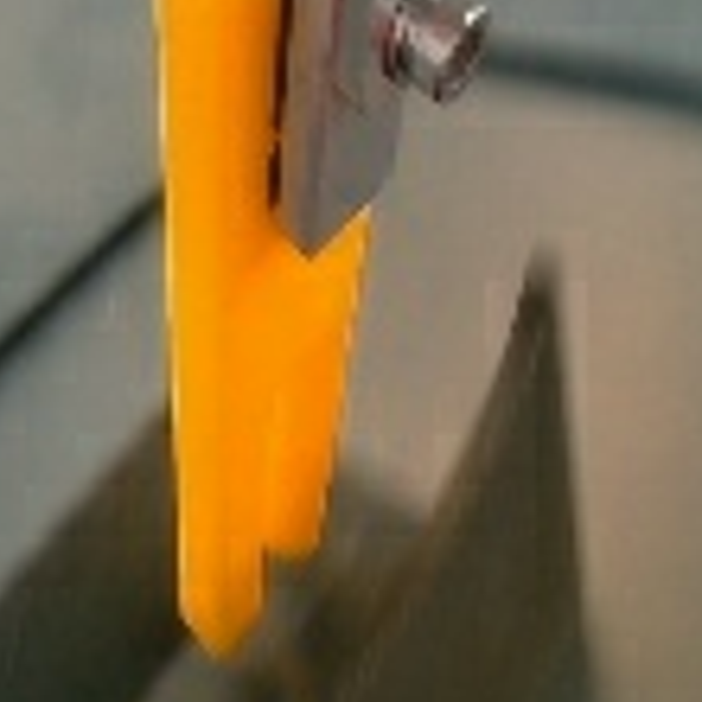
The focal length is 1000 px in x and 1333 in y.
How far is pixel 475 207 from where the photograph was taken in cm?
36.0

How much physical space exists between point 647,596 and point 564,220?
0.407 ft

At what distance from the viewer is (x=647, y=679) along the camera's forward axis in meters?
0.232

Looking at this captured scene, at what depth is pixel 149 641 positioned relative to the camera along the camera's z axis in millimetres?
251

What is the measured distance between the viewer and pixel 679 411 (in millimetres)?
280

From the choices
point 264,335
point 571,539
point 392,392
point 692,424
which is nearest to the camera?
point 264,335

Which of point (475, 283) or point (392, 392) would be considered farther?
point (475, 283)

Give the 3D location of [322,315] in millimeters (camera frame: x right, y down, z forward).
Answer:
(-6, -5, 184)

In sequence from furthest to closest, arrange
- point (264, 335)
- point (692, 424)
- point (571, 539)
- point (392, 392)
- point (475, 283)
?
point (475, 283) → point (392, 392) → point (692, 424) → point (571, 539) → point (264, 335)

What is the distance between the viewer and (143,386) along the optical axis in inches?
13.37

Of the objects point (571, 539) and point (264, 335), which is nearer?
point (264, 335)

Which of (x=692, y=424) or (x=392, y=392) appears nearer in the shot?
(x=692, y=424)

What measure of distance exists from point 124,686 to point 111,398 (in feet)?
0.360

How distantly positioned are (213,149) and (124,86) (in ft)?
0.957

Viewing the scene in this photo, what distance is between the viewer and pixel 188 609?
0.223 metres

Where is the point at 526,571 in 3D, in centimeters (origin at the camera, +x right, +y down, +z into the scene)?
(3.6, 3.5, 21.8)

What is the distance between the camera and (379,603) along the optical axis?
0.824 ft

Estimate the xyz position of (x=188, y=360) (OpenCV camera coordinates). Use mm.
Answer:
(-28, 1, 169)

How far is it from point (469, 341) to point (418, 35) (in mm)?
200

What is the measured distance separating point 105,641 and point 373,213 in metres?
0.172

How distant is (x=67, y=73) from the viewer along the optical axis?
40.6 centimetres

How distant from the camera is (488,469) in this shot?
0.642ft
